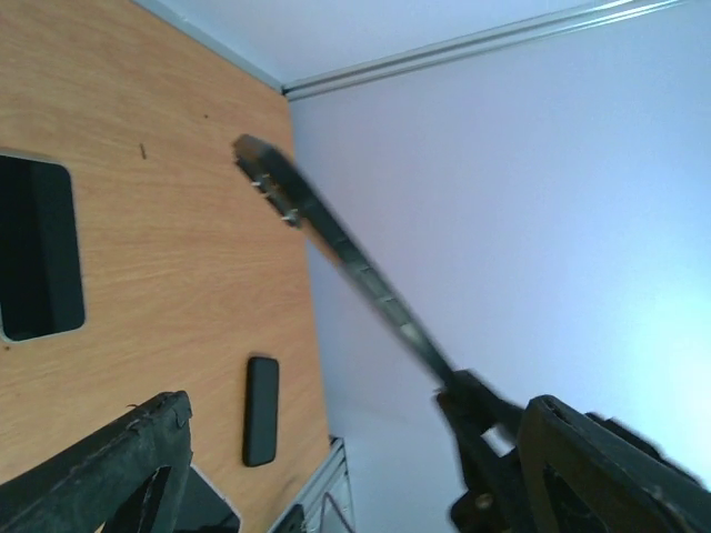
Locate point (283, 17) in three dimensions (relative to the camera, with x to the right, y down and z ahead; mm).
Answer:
(-99, -358, 628)

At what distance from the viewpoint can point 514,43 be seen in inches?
29.22

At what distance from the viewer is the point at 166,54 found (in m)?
0.530

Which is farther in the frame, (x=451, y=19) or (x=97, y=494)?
(x=451, y=19)

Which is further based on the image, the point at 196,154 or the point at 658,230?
the point at 658,230

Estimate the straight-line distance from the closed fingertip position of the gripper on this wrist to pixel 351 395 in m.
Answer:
0.829

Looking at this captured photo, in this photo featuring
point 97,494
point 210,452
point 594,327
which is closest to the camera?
point 97,494

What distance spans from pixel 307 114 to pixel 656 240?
2.177 ft

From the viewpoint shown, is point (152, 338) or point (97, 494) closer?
point (97, 494)

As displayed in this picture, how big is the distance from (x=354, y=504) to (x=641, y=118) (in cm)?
90.4

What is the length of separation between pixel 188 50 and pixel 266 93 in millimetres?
203

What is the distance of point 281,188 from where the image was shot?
0.113 meters

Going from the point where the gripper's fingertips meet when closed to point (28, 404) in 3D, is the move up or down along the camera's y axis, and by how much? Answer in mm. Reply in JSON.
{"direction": "down", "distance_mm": 78}

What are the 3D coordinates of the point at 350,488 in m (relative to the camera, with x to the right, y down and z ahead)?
(-0.003, 0.477, 0.917)

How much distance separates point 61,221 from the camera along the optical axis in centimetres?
37.3

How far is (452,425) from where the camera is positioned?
0.566 ft

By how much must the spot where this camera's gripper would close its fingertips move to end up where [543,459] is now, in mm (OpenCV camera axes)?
(37, 5, -11)

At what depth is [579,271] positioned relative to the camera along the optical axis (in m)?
0.741

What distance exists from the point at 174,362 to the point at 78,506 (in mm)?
468

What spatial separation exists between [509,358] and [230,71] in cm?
67.6

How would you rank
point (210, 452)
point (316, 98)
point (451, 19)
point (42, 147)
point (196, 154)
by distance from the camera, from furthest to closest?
point (316, 98) → point (451, 19) → point (196, 154) → point (210, 452) → point (42, 147)

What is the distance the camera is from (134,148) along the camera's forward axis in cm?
46.8

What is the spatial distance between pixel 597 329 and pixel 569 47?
0.478 meters

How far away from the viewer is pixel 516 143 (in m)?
0.757

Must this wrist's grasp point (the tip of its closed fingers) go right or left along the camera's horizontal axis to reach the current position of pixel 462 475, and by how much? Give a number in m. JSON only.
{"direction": "right", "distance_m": 0.052}

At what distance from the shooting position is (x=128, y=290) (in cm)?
44.1

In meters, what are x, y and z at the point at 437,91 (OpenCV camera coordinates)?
(0.156, -0.314, 0.791)
